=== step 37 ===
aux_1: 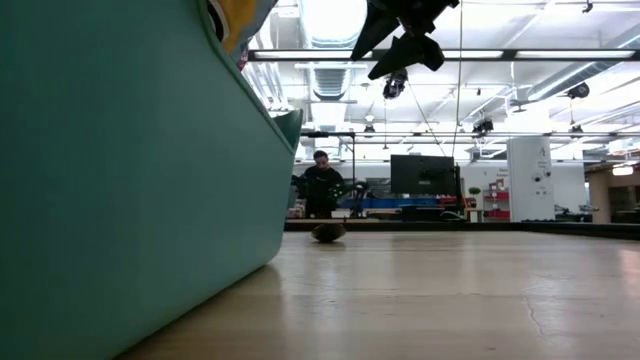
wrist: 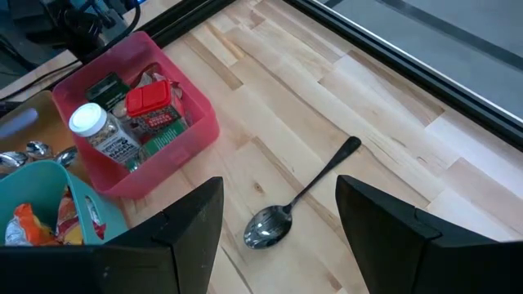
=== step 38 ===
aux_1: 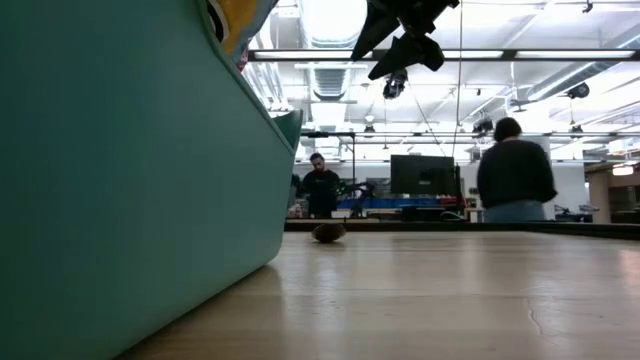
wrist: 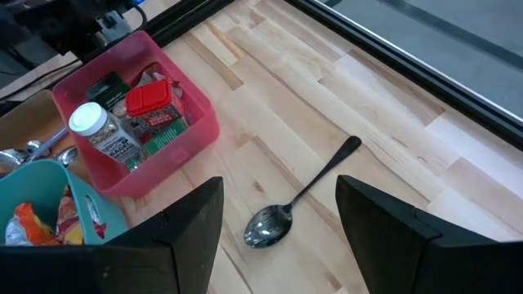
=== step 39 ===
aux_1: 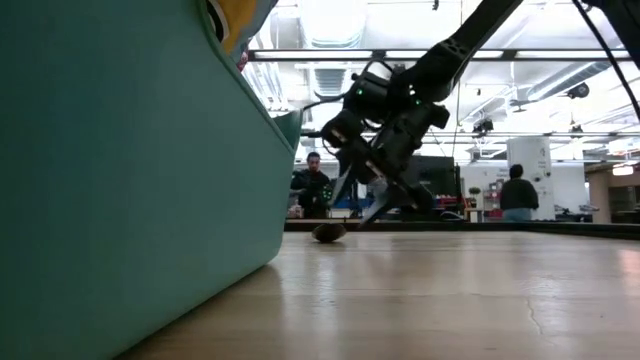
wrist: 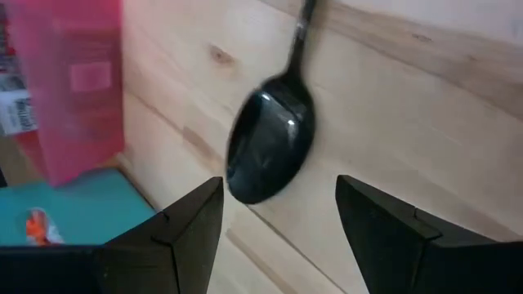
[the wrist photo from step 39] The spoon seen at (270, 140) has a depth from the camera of 13.3 cm.
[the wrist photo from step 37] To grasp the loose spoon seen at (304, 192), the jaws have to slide right.
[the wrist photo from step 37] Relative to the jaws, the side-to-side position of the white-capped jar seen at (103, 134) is 21.9 cm to the left.
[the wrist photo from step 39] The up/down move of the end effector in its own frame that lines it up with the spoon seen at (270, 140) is 1.2 cm up.
